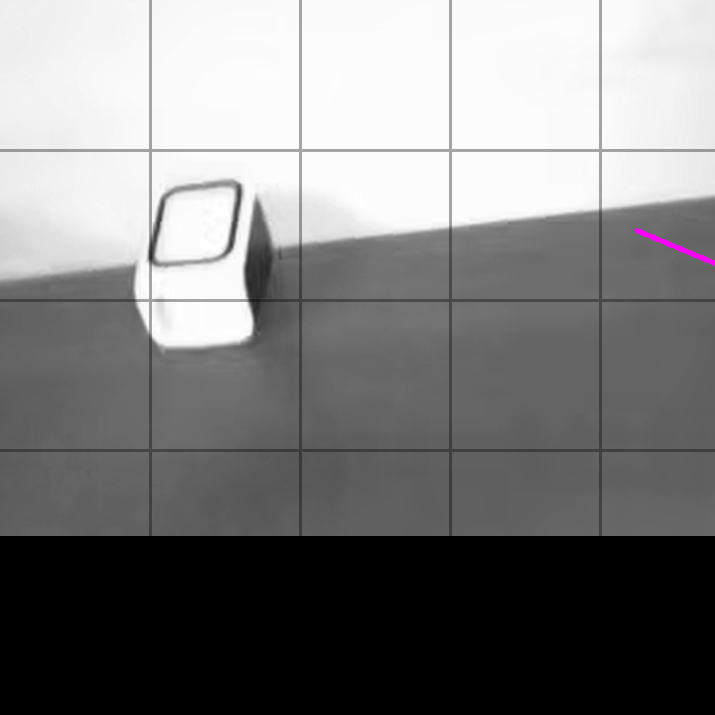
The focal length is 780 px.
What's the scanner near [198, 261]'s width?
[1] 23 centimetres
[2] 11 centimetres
[2] 11 centimetres
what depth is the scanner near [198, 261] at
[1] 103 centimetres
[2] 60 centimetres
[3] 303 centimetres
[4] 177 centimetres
[2] 60 centimetres
